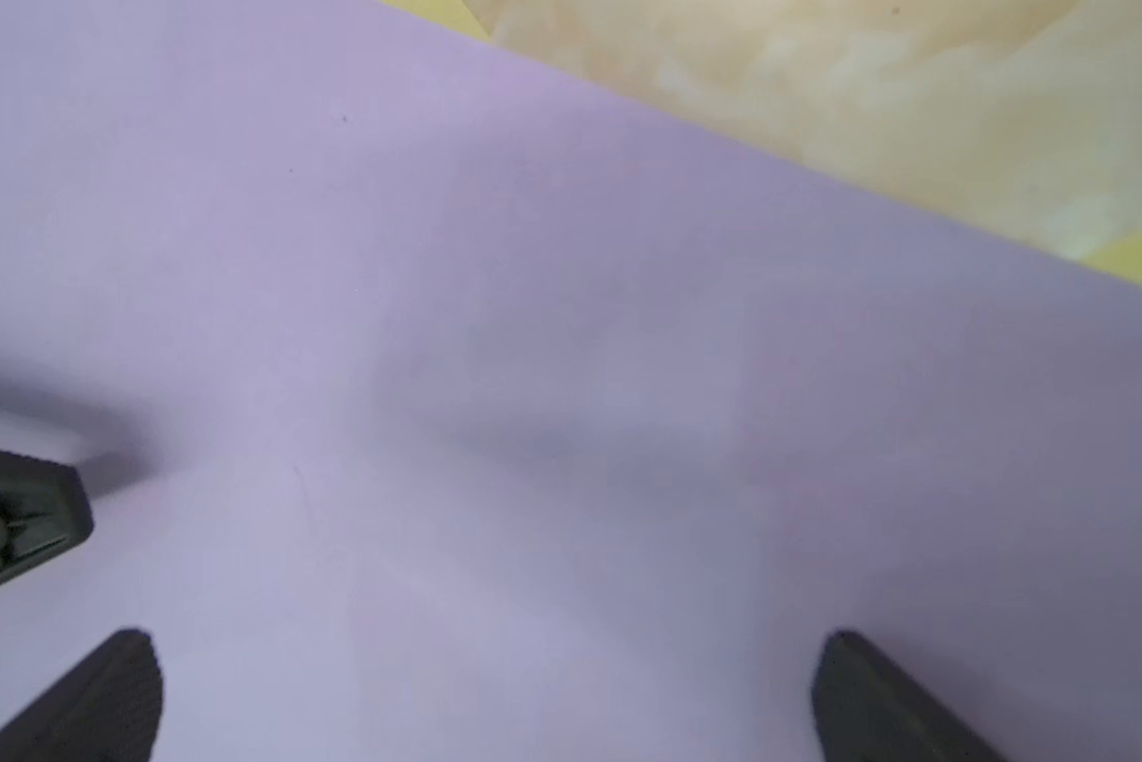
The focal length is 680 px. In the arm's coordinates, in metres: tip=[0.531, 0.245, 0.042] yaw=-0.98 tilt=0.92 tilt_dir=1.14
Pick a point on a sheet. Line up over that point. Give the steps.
Sheet: at (539, 406)
Spot straight below the gripper: (577, 653)
Gap right in the picture ≈ -0.005 m
Gap up in the picture ≈ 0.039 m
Picture right, in the arm's axes = (cos(yaw), sin(yaw)) = (cos(-0.98), sin(-0.98)) = (0.557, -0.830)
Picture up, in the arm's axes = (-sin(yaw), cos(yaw)) = (0.830, 0.557)
Move = gap right · picture right + gap up · picture up = -0.005 · (0.557, -0.830) + 0.039 · (0.830, 0.557) = (0.030, 0.026) m
New position = tip + move = (0.531, 0.245) + (0.030, 0.026) = (0.561, 0.271) m
Length of the move = √(0.030² + 0.026²) = 0.040 m
Already lined up (within 0.02 m)? 0.040 ≥ 0.02, so no
